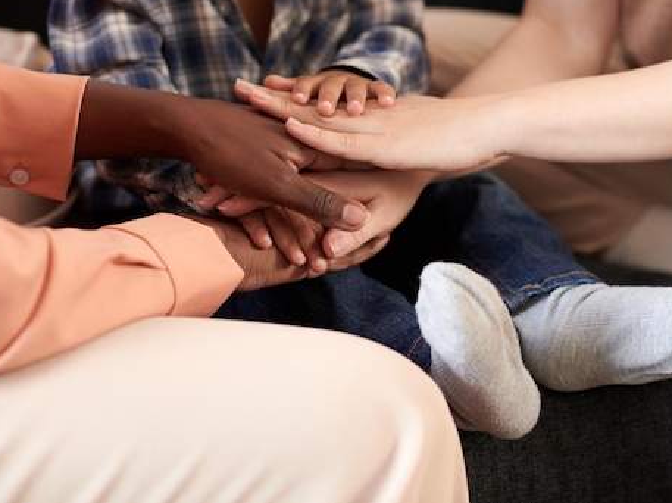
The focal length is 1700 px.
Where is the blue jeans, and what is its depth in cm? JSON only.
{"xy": [415, 244], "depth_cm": 133.5}
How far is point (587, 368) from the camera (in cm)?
115.3
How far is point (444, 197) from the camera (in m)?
1.349
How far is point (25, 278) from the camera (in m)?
0.979
